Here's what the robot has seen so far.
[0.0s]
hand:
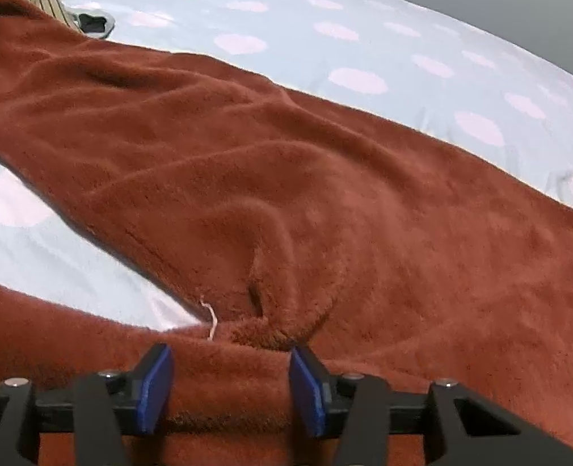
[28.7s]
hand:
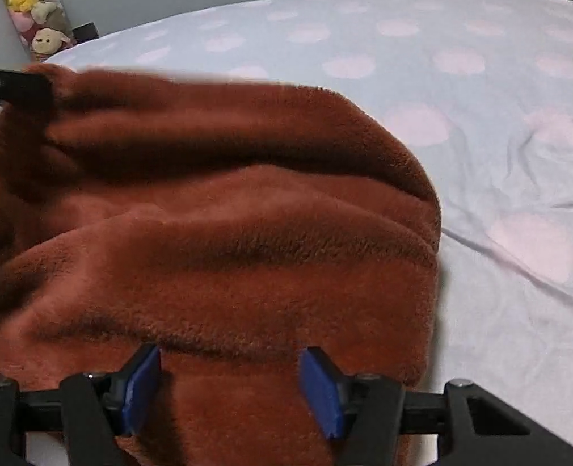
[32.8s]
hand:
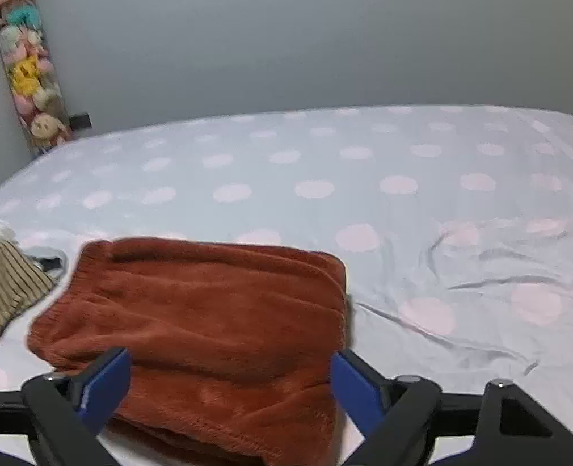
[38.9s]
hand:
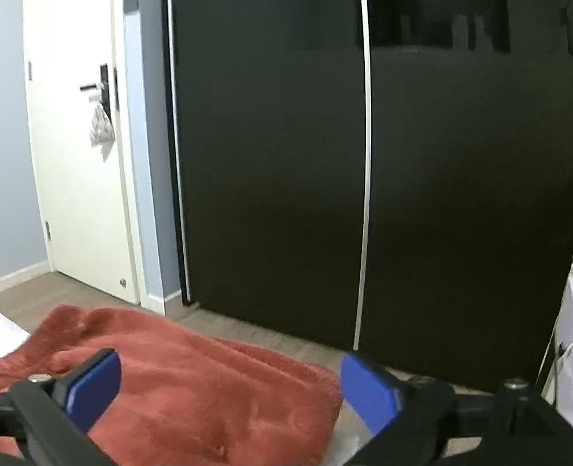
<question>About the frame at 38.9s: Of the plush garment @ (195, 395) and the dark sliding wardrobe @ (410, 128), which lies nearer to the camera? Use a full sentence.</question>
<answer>Of the two, the plush garment @ (195, 395) and the dark sliding wardrobe @ (410, 128), the one nearest the camera is the plush garment.</answer>
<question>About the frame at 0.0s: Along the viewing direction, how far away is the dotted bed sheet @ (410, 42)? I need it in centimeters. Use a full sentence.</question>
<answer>From the look of it, the dotted bed sheet @ (410, 42) is 61.0 cm from the camera.</answer>
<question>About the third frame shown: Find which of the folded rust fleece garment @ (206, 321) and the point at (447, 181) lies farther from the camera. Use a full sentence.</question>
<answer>Comparing how far the folded rust fleece garment @ (206, 321) and the point at (447, 181) are from the camera, the farther is the point at (447, 181).</answer>
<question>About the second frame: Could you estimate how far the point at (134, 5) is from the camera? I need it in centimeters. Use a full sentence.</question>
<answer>The range from the camera to the point at (134, 5) is 157.8 cm.</answer>
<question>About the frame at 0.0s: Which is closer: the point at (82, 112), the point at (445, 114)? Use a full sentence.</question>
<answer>Between the point at (445, 114) and the point at (82, 112), the nearer to the camera turns out to be the point at (82, 112).</answer>
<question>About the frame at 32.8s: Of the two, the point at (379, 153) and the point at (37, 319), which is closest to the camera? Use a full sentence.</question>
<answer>Of the two, the point at (379, 153) and the point at (37, 319), the one nearest the camera is the point at (37, 319).</answer>
